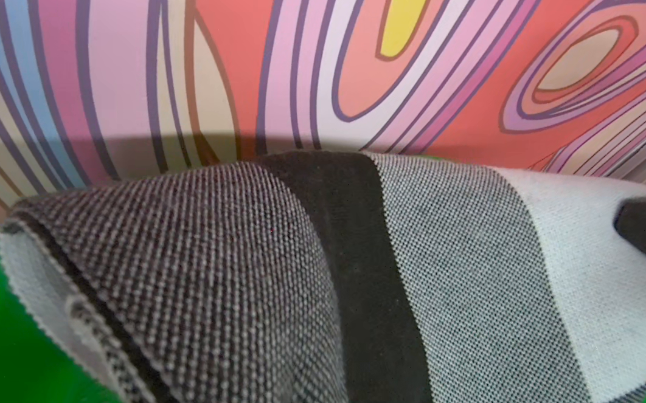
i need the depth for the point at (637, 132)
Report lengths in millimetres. about 539 mm
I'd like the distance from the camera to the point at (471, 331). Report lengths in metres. about 0.201 m
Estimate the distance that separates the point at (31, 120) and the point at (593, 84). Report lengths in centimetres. about 44.0 cm
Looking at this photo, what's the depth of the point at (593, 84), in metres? about 0.407 m
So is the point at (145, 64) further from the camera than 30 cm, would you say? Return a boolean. false
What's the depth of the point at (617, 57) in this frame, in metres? about 0.389 m
